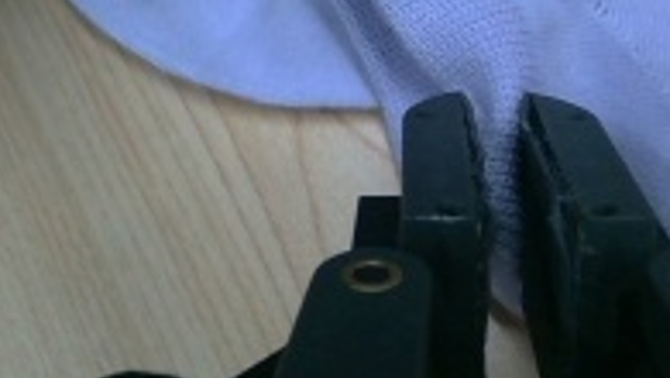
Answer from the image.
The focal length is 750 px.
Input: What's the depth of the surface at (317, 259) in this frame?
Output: Approximately 11 cm.
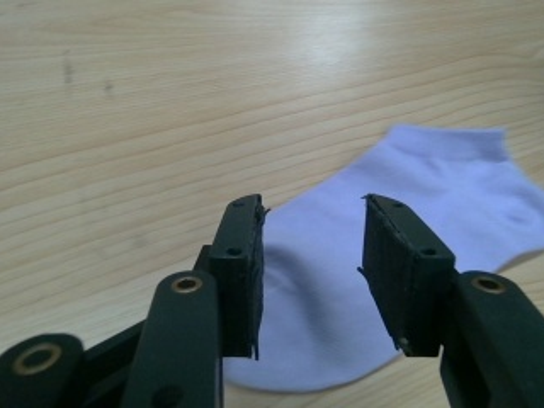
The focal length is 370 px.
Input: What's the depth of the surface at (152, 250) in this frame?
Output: Approximately 16 cm.
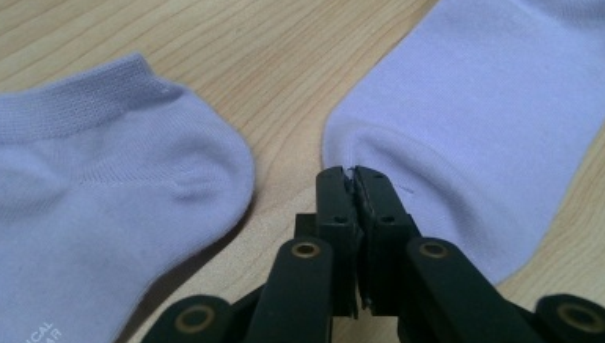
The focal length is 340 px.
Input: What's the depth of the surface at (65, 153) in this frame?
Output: Approximately 11 cm.
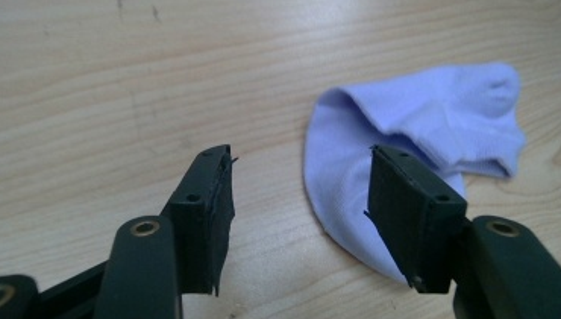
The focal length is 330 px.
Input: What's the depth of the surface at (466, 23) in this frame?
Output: Approximately 24 cm.
